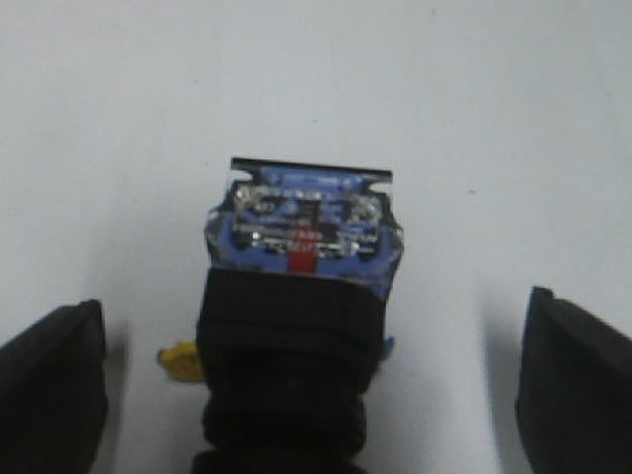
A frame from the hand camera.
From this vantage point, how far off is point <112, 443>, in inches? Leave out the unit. 5.7
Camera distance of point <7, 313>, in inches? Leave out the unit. 6.1
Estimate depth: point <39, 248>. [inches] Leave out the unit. 6.4
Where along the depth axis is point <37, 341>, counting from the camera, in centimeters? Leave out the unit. 9.6
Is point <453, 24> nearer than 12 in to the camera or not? Yes.
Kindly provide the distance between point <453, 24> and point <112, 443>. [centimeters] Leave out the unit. 13.8
